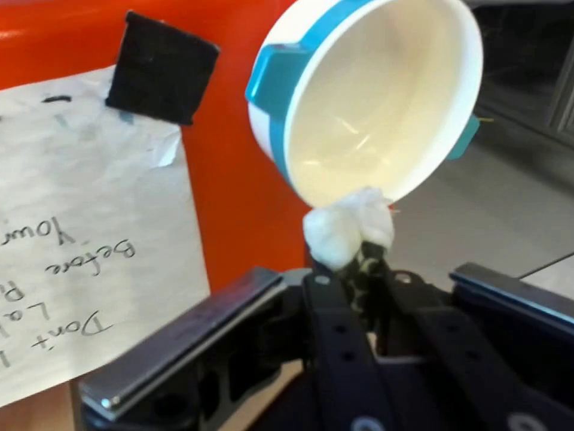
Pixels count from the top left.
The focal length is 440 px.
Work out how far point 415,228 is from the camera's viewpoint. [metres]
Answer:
0.761 metres
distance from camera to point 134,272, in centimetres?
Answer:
28.9 centimetres
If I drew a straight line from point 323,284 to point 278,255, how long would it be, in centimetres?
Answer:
22.4 centimetres
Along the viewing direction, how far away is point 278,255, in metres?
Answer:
0.350 metres
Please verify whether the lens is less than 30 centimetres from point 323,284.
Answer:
yes
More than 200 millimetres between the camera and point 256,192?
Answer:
yes
